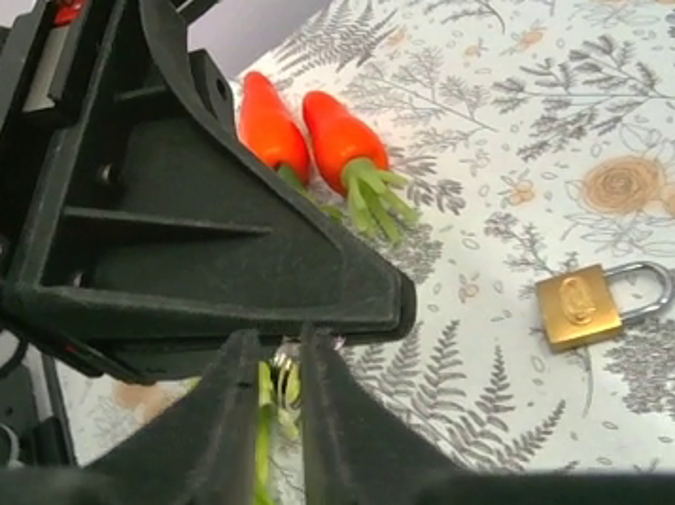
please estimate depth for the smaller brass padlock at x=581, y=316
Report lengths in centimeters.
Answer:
32.8 centimeters
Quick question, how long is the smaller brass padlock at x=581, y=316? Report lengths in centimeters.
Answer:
5.7 centimeters
